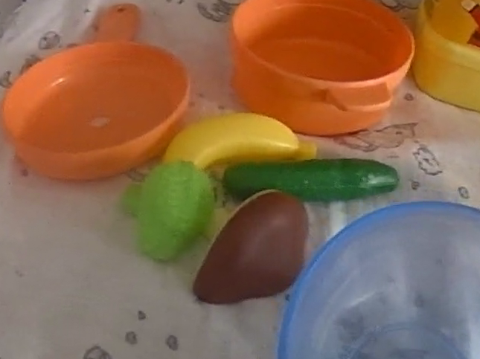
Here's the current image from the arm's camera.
1. Which way should the camera pan to push the shallow orange plastic pan located at (x=93, y=110) further from the centre of the view, right or left?
Right.
2. If the toy cucumber and the toy banana traded places, would the toy cucumber then be on the left or right of the toy banana in the photo?
Left.
